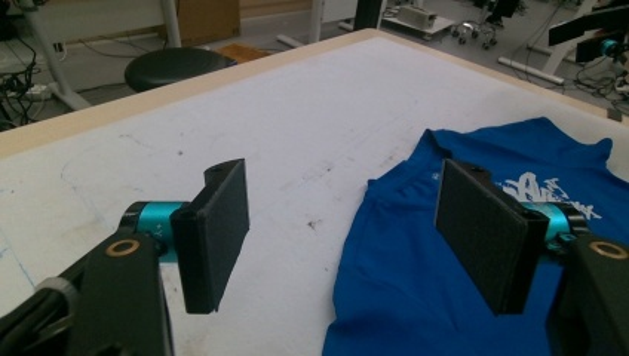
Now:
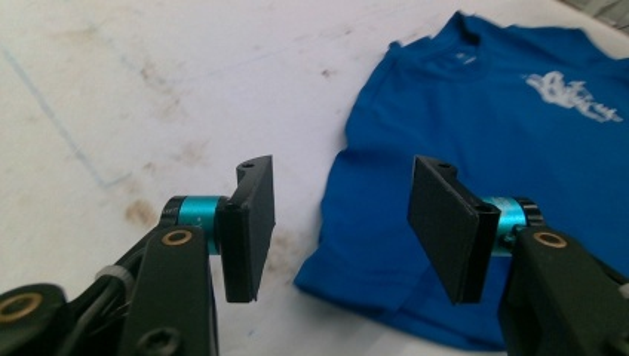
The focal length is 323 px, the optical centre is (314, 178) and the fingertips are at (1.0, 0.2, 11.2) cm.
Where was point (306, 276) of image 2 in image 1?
out of view
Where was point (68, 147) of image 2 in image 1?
out of view
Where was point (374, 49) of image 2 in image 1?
[355, 184]
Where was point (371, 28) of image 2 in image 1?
[350, 160]
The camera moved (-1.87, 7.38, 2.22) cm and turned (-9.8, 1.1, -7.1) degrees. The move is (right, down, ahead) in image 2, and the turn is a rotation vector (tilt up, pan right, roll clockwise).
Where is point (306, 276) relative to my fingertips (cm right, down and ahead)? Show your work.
In image 1: out of view, so can't triangulate
Depth ~ 14.9 cm
Right of the camera = (x - centre x) * depth / focal length = (306 - 314) * 14.9 / 323 = -0.4 cm
Down from the camera = (y - centre y) * depth / focal length = (276 - 178) * 14.9 / 323 = 4.5 cm
Offset = (right, down, depth) - fingertips = (-0.4, 4.5, 14.9) - (1.0, 0.2, 11.2) = (-1.4, 4.3, 3.7) cm
Between the fingers? no
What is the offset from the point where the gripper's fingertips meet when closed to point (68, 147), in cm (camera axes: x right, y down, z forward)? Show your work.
In image 1: out of view, so can't triangulate
Depth ~ 16.4 cm
Right of the camera = (x - centre x) * depth / focal length = (68 - 314) * 16.4 / 323 = -12.5 cm
Down from the camera = (y - centre y) * depth / focal length = (147 - 178) * 16.4 / 323 = -1.6 cm
Offset = (right, down, depth) - fingertips = (-12.5, -1.6, 16.4) - (1.0, 0.2, 11.2) = (-13.5, -1.8, 5.2) cm
Between the fingers? no
